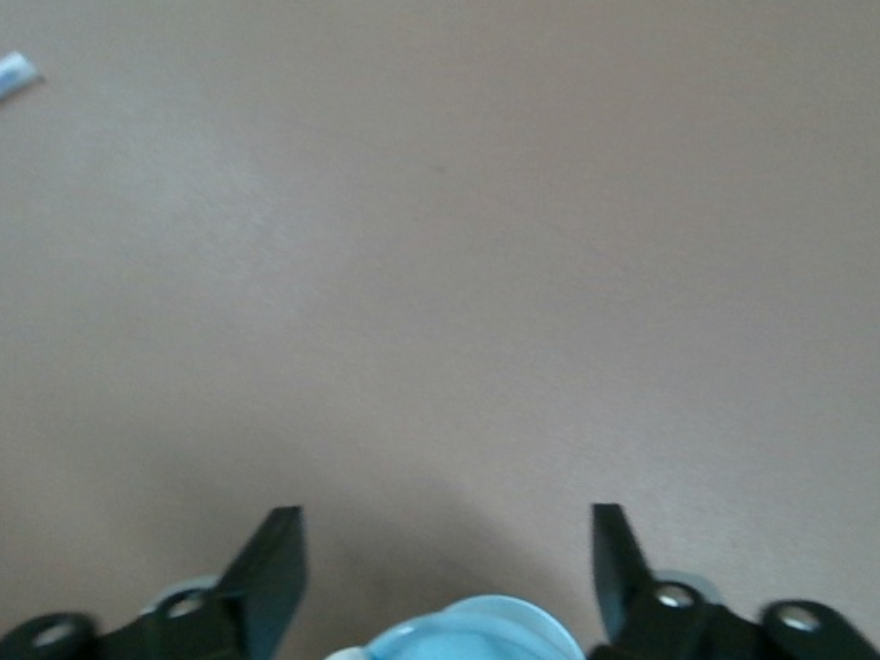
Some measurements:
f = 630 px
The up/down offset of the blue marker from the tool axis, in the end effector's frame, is 0.177 metres up.
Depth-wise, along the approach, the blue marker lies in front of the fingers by 0.256 metres.
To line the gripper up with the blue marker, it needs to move 0.291 metres left.
